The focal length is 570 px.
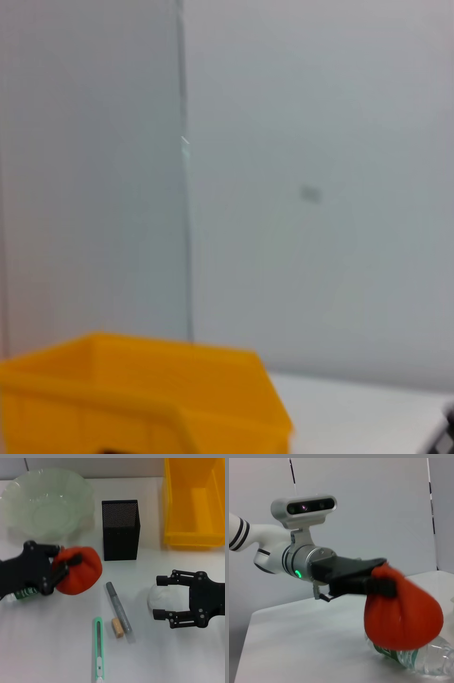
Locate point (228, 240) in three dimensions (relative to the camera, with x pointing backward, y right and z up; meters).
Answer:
(-0.917, 0.002, -0.022)

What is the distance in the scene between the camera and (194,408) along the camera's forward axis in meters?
0.542

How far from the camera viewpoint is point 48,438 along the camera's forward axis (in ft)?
1.504

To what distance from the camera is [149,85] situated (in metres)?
0.786

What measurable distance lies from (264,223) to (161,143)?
207 millimetres

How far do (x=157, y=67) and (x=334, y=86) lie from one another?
25.9 cm

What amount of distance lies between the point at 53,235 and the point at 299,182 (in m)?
0.409

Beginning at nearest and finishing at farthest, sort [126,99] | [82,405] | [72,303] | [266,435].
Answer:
[82,405] → [266,435] → [72,303] → [126,99]

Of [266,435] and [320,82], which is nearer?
[266,435]

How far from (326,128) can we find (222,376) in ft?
1.514

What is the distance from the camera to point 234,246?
0.915 meters

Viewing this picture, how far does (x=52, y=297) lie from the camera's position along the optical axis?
0.598m

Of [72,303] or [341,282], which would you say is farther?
[341,282]

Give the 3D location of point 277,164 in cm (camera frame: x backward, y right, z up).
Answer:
(-88.6, 7.8, 9.5)

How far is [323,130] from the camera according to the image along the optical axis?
33.92 inches

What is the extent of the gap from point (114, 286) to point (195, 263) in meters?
0.243

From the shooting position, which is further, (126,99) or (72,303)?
(126,99)

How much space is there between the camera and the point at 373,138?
2.753 feet

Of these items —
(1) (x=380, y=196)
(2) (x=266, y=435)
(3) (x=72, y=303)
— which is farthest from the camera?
(1) (x=380, y=196)

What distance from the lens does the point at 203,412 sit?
0.537 metres

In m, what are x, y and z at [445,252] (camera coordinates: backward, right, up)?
(-0.813, 0.305, -0.035)

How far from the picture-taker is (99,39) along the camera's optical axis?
2.217ft

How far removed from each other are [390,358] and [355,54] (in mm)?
443
